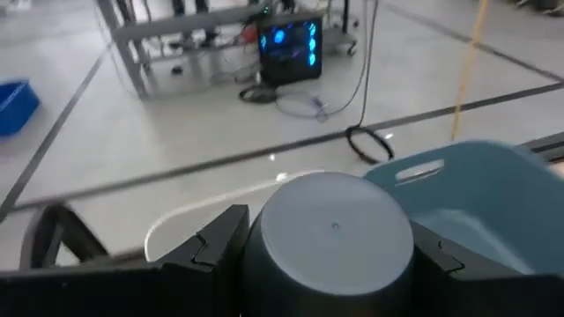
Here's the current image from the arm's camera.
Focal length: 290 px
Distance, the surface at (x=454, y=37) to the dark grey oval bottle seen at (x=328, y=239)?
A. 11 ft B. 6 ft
A. 11 ft
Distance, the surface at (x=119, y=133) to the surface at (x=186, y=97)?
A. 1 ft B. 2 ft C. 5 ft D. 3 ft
B. 2 ft
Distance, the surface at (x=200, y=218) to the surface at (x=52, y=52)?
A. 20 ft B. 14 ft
B. 14 ft
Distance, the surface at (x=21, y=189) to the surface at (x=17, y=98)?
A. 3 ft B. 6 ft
A. 3 ft
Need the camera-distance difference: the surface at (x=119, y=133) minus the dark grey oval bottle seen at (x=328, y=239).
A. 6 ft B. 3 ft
A. 6 ft
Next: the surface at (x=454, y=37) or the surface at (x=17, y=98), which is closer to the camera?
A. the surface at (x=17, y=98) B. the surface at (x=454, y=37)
A. the surface at (x=17, y=98)
